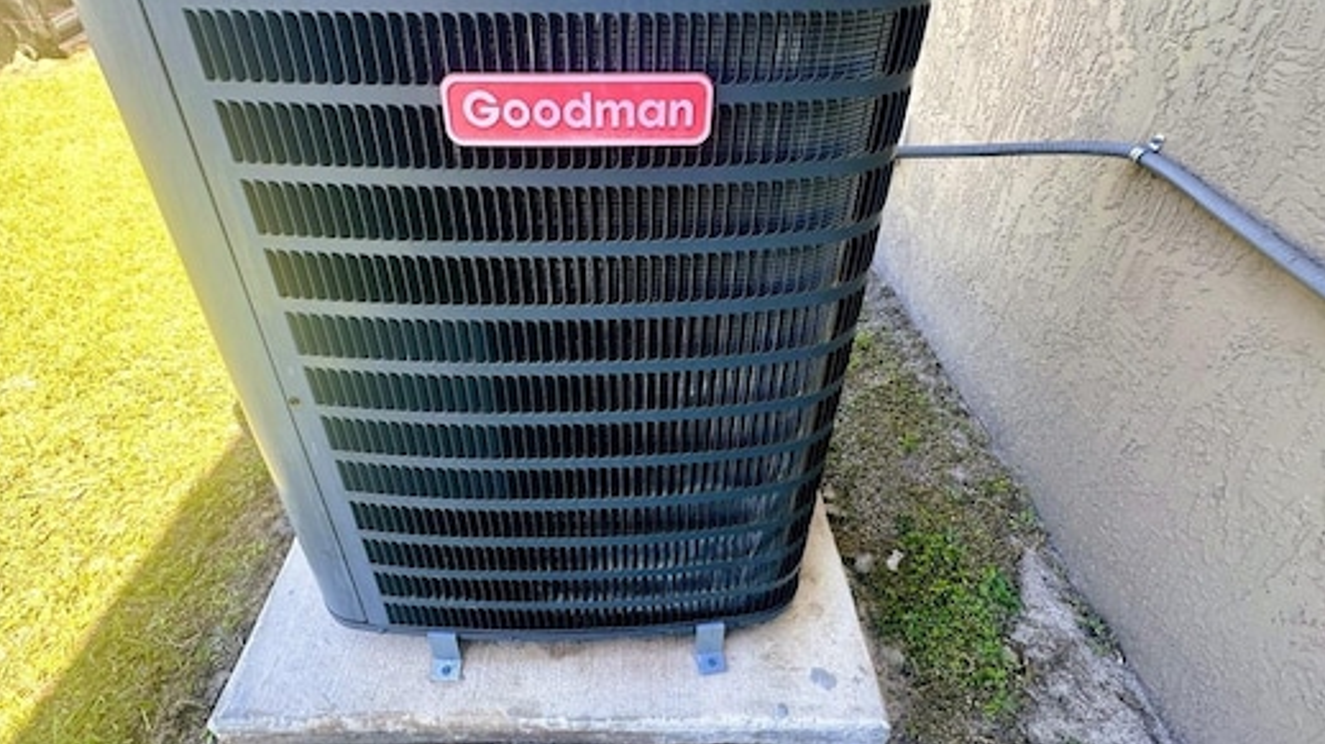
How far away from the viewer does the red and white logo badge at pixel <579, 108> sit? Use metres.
0.813
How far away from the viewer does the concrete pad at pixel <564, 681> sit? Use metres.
1.266
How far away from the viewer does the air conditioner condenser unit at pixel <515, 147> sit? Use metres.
0.829
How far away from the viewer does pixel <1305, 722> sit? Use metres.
1.083
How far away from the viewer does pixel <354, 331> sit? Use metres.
0.951
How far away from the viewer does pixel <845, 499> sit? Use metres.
1.694
